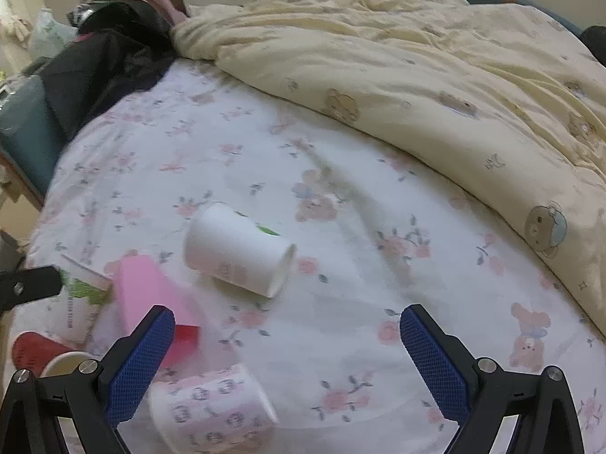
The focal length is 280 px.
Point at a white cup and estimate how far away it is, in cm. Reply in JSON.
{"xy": [226, 245], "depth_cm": 22.1}
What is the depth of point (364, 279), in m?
0.244
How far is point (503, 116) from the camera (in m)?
0.259
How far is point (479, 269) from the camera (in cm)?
21.3
